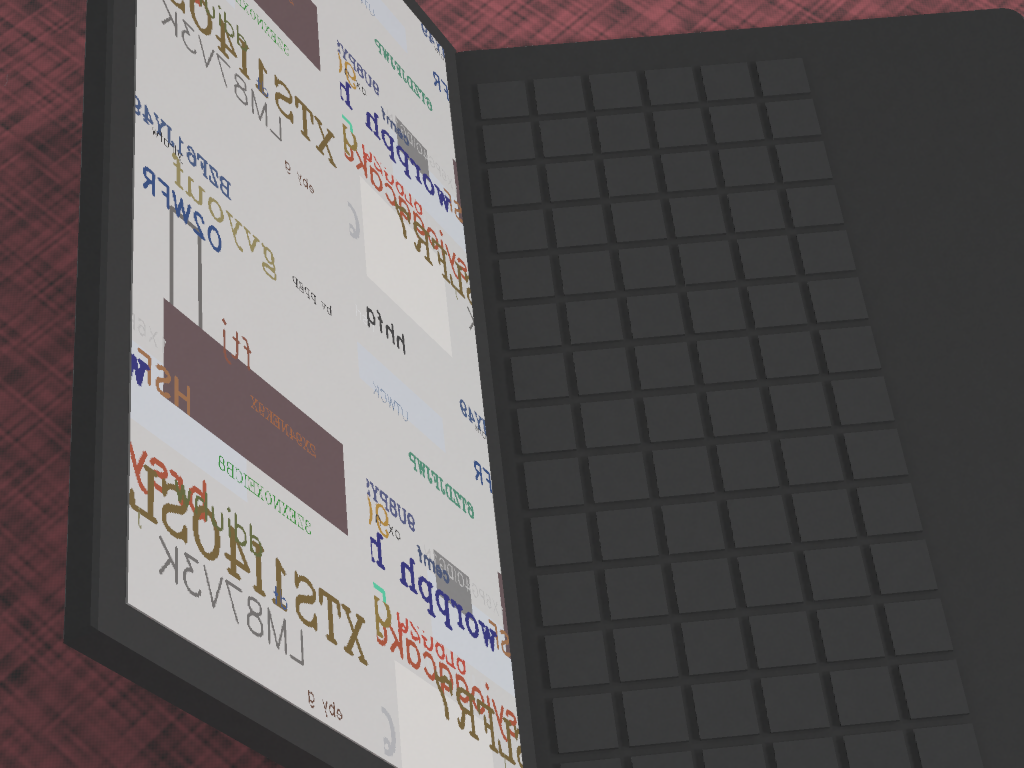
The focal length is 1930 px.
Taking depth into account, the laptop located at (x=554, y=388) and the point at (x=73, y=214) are 7.0 in apart.
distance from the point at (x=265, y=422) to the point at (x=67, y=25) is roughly 11.8 in
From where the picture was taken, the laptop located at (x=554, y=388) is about 22.8 in away.
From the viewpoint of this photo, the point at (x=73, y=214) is 25.1 in away.
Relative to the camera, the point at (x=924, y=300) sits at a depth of 23.6 in.
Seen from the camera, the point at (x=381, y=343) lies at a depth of 20.3 in.
